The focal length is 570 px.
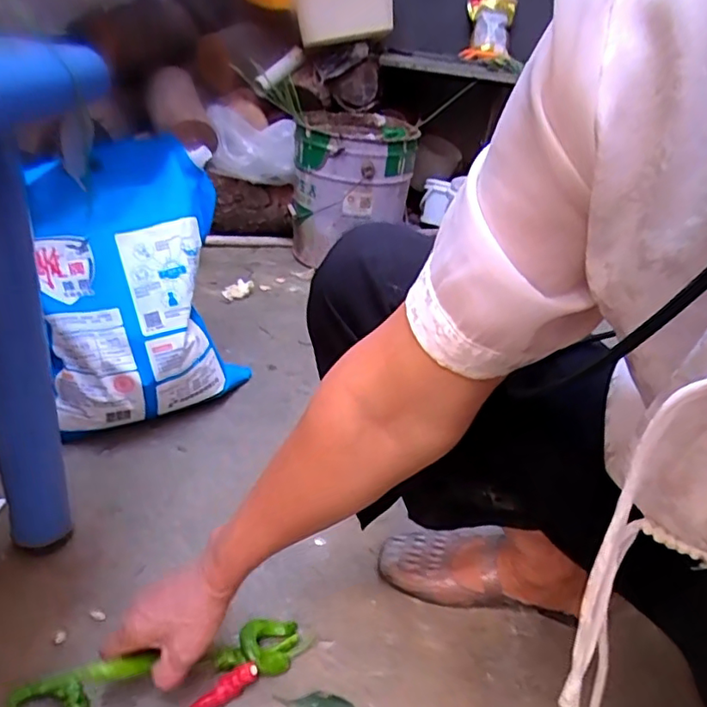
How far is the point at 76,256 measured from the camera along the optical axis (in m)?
0.734

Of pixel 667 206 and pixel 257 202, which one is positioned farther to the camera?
pixel 257 202

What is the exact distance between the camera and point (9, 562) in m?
0.612

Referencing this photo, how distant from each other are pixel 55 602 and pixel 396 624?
1.129 ft

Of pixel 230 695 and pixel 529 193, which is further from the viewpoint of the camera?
pixel 230 695

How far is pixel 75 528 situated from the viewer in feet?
2.118

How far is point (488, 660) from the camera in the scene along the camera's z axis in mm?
574

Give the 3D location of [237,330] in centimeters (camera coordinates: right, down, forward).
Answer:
(-21.0, -4.1, 104.3)

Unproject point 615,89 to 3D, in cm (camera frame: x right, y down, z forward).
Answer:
(10.0, -10.1, 21.9)

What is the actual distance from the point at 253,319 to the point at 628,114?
3.029ft

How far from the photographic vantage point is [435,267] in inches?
12.31

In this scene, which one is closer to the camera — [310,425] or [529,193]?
[529,193]

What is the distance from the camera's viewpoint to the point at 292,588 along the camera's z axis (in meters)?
0.619

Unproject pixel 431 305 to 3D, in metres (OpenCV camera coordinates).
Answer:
(0.042, -0.026, 0.313)

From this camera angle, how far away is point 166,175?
78.6 cm

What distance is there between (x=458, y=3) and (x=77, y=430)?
1.385m

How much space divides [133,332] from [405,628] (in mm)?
492

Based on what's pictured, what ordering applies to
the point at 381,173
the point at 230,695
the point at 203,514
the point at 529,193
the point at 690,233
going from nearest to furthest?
the point at 690,233 < the point at 529,193 < the point at 230,695 < the point at 203,514 < the point at 381,173

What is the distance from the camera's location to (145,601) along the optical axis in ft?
1.562

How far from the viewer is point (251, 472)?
0.767 metres

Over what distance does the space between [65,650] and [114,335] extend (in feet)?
1.193

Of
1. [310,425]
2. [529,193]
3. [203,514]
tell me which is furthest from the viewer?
[203,514]

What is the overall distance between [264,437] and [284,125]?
765mm
